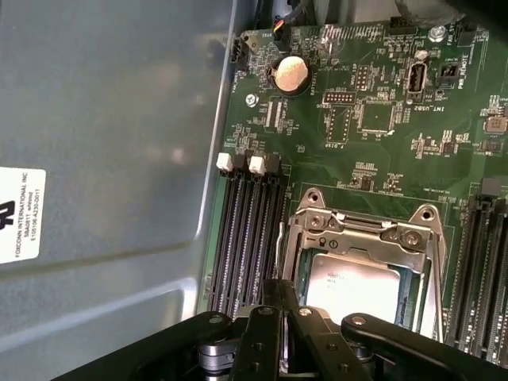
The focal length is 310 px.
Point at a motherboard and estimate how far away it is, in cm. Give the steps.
Location: (392, 127)
Edge pixels: (356, 305), (366, 23)
Size in the image = sqrt((366 - 356)^2 + (305 - 23)^2) = 282 px
True size: about 14.4 cm
Depth = focal length * true size / size in the image = 310 * 14.4 / 282 = 15.8 cm
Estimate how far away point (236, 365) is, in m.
0.08
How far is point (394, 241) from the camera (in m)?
0.15
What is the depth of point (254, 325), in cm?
10.0
